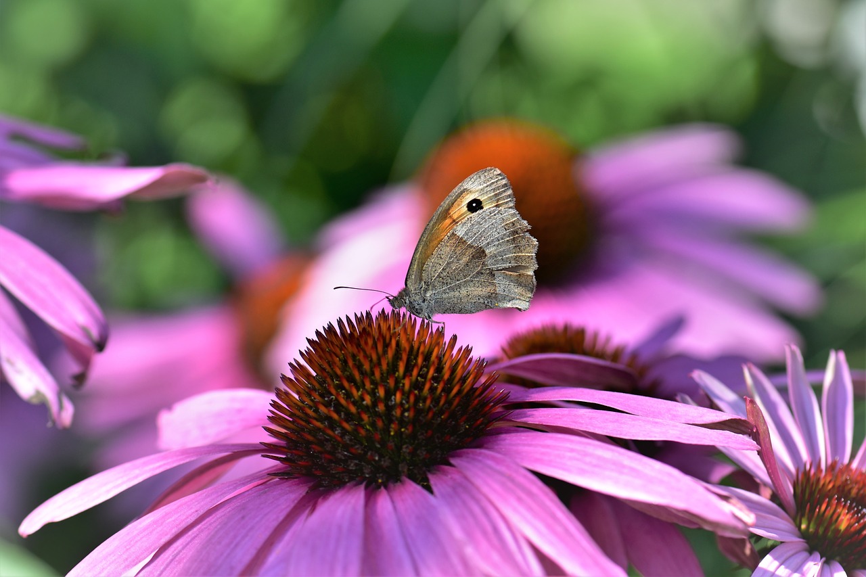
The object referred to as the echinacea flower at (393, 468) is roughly 10.8cm long.
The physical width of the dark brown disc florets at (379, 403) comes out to 3.7cm.
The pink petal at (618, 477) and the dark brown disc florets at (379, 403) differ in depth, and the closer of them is the pink petal.
